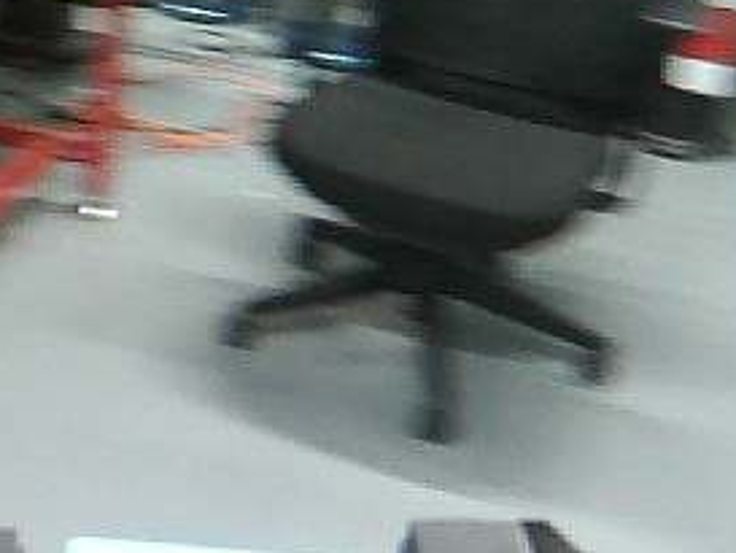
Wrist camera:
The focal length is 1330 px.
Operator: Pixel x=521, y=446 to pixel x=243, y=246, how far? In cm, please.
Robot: 68.9 cm
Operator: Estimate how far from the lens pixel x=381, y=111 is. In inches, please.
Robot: 80.2 in
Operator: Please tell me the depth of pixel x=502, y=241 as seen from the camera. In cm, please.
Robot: 179.4 cm
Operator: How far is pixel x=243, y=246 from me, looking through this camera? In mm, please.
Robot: 2429 mm
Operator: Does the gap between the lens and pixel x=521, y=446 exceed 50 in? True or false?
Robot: true
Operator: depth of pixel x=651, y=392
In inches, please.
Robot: 86.2 in
